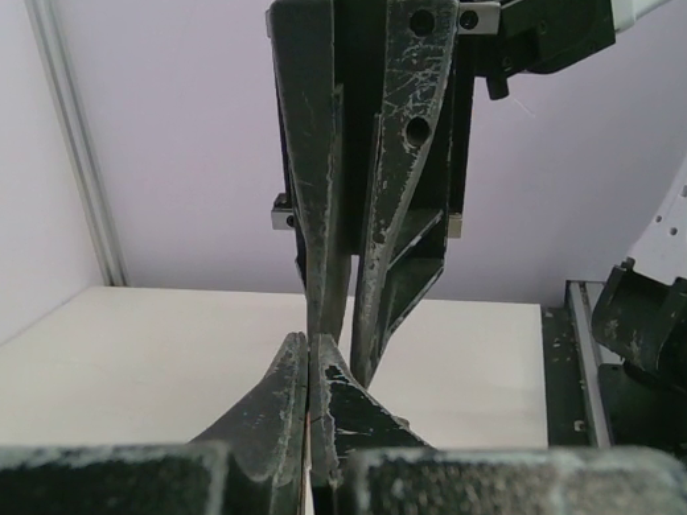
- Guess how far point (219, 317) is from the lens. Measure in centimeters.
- 78.0 cm.
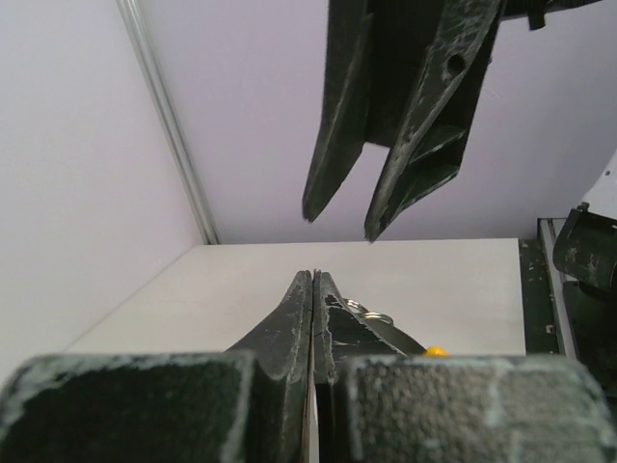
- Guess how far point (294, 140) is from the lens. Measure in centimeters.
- 84.6 cm.
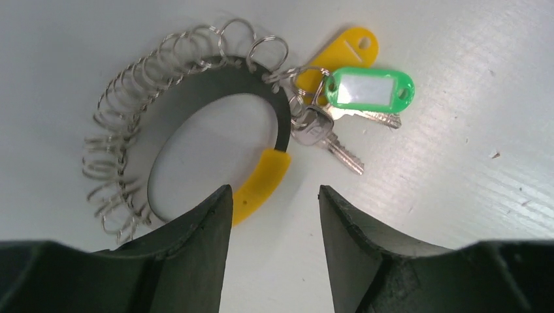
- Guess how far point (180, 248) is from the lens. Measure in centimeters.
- 7.0 cm.
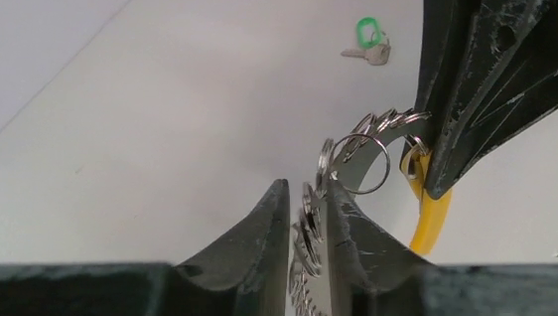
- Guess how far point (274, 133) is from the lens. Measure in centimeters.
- 42.7 cm.
